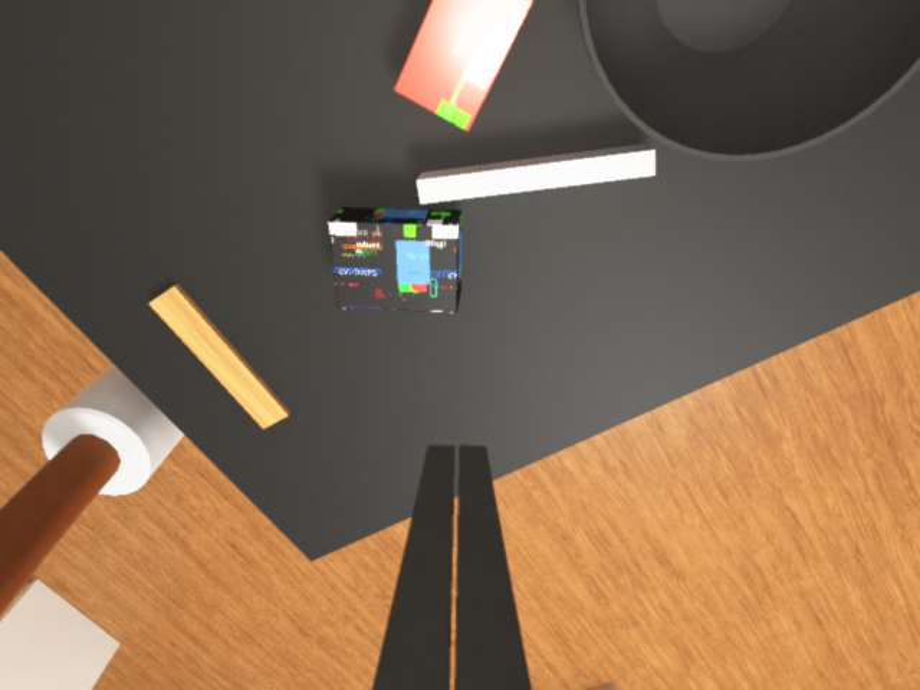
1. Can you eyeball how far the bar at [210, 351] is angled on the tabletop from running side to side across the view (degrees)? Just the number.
58
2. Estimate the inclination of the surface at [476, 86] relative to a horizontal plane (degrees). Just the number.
0
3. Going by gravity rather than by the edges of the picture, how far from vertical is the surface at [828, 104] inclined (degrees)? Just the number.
20
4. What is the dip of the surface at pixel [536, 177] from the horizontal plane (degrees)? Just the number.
0
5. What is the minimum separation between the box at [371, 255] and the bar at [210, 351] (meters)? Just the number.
0.107
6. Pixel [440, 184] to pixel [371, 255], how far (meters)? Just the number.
0.061
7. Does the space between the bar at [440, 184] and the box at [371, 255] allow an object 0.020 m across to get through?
No
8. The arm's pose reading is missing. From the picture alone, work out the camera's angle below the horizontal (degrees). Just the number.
62
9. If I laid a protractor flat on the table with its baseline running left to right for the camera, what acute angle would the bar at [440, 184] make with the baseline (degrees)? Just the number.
8
